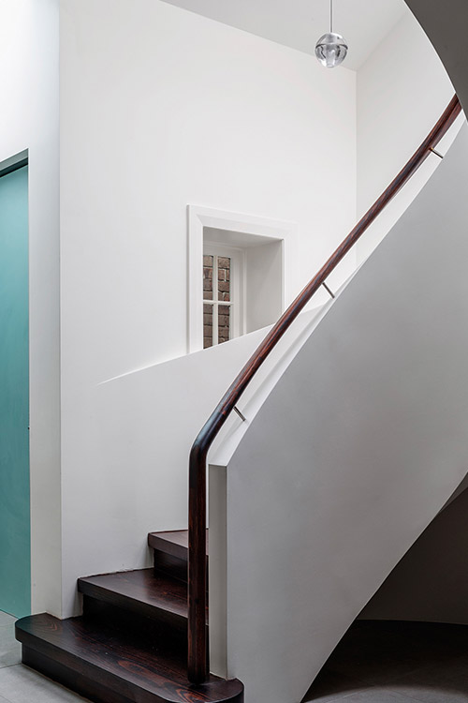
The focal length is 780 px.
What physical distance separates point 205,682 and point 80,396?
174 cm

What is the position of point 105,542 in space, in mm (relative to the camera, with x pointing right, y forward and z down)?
(-725, 4398, 1073)

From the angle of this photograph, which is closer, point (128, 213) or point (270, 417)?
point (270, 417)

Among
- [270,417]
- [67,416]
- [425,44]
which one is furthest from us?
[425,44]

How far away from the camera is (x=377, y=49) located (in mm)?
5750

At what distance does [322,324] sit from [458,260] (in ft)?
2.55

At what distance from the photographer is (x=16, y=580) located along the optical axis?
4.87 meters

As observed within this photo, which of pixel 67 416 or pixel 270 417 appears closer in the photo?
pixel 270 417

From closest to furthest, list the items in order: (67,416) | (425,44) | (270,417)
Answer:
(270,417)
(67,416)
(425,44)

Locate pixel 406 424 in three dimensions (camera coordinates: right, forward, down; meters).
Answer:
(0.83, 3.75, 0.35)

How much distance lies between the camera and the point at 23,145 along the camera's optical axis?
469cm

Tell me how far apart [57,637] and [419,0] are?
11.1 feet

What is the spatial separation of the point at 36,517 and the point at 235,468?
1.68m

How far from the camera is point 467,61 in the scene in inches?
69.3

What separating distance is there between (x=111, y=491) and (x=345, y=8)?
354 centimetres

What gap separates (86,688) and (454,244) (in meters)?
2.72

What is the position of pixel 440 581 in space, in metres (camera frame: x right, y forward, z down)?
(1.28, 4.85, 1.43)

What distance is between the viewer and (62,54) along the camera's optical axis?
4.36 m

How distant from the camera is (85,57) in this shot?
14.6ft

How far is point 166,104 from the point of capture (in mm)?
4793

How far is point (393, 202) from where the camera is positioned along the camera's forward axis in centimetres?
557

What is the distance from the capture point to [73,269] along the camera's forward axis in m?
4.35
